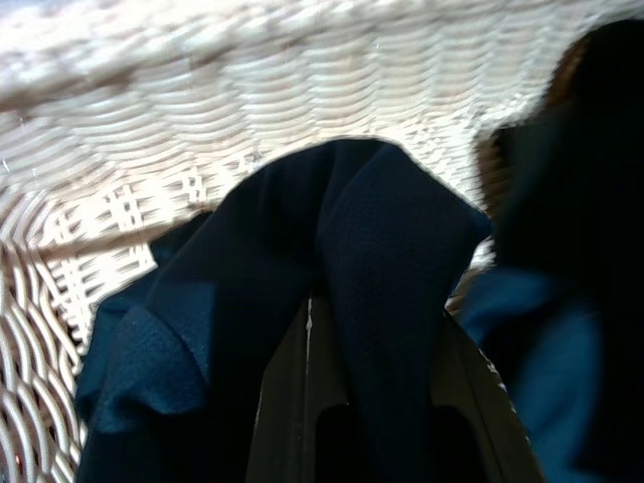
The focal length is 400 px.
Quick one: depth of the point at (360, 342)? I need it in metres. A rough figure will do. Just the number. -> 0.07
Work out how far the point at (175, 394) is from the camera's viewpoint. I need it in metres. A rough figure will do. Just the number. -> 0.08
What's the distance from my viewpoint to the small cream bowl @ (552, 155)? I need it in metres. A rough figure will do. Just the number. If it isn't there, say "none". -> none
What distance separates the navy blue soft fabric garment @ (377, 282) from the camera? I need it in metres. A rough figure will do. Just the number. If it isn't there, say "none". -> 0.08
